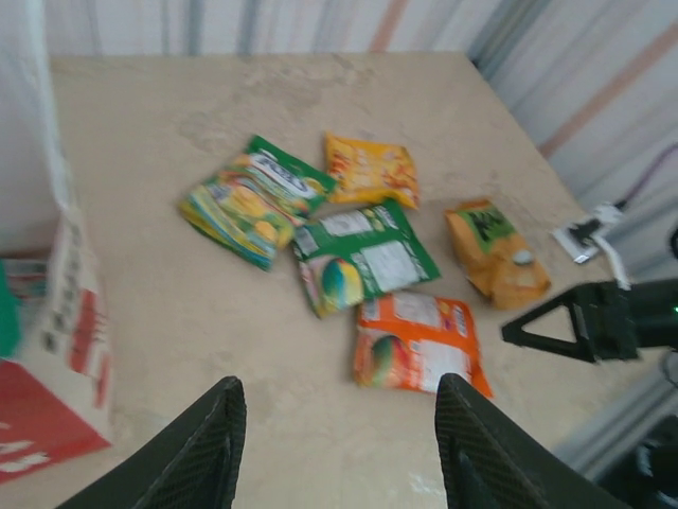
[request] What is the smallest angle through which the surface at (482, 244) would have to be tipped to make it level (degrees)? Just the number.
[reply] 20
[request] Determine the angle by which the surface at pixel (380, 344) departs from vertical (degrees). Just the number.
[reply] 74
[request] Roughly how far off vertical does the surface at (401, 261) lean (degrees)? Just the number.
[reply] 87
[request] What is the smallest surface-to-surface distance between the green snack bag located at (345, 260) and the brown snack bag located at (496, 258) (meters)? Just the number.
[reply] 0.050
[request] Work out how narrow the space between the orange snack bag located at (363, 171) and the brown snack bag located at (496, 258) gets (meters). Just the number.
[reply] 0.039
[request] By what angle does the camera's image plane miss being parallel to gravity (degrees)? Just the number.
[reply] 55
